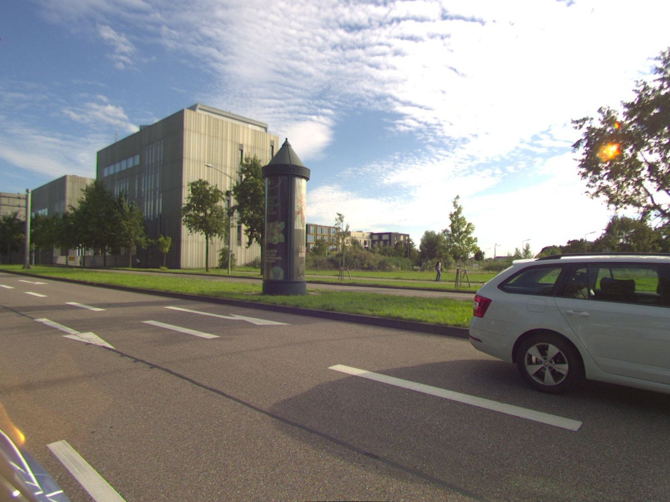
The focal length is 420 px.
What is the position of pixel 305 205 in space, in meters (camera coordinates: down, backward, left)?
(-1.57, -14.72, 1.04)

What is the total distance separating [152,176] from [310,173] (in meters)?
64.2

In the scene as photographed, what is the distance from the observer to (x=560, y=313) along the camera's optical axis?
426cm

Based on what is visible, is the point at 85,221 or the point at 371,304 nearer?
the point at 371,304

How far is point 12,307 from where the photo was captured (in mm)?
12930

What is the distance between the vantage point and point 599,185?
20705 mm

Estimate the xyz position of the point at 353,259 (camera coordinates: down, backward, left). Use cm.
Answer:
(134, -7127, -324)

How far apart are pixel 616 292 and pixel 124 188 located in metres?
86.0

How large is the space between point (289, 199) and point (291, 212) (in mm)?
428

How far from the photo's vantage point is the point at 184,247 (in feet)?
208

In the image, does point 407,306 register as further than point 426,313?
Yes

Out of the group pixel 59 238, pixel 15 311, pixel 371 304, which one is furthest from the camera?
pixel 59 238

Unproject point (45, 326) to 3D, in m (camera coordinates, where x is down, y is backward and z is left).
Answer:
(1.57, -9.23, 6.20)

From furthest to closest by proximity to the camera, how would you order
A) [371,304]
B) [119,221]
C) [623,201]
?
1. [119,221]
2. [623,201]
3. [371,304]

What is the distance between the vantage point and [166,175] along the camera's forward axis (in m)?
67.0

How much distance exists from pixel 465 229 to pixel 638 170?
28.5 feet

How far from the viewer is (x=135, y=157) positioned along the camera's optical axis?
76032mm

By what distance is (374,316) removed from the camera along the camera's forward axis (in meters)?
8.92

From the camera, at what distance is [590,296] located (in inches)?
167

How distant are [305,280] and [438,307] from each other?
5.90 m

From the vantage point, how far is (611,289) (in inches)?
176

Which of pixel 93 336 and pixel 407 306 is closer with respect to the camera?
pixel 93 336

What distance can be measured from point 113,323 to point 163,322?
3.80 ft
